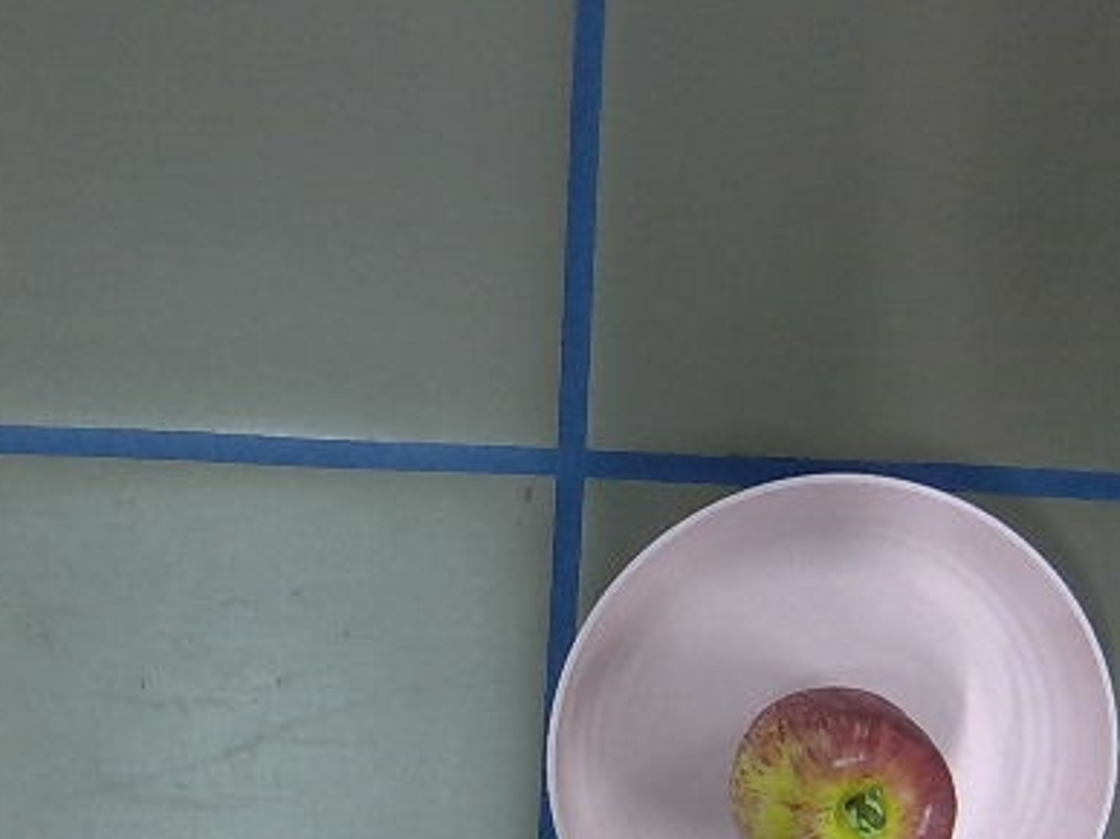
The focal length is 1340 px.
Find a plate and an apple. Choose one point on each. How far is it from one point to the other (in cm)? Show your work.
Plate: at (652, 762), depth ≈ 48.9 cm
Apple: at (846, 799), depth ≈ 42.0 cm
Difference across the image ≈ 5.6 cm
Depth difference = 48.9 - 42.0 = 6.9 cm
Total distance = √(difference across the image² + depth difference²) = √(5.6² + 6.9²) = 8.9 cm
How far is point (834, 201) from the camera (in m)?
0.466
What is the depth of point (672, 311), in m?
0.471
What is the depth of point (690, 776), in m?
0.490
